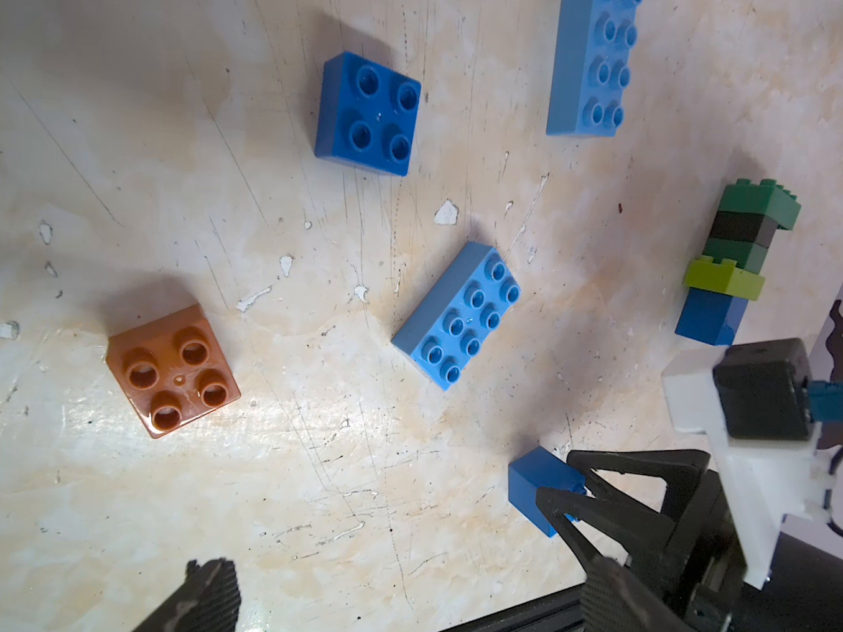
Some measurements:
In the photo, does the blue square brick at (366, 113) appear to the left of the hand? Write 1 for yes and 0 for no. 1
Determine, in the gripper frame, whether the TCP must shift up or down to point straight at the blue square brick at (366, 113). up
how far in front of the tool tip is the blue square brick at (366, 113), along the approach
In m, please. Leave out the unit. 0.104
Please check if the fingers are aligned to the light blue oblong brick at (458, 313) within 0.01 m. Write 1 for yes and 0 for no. 0
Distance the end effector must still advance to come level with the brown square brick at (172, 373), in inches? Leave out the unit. 2.3
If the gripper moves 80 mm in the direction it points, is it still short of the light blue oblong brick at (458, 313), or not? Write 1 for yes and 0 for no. 1
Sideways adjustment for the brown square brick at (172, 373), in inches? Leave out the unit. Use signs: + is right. -3.1
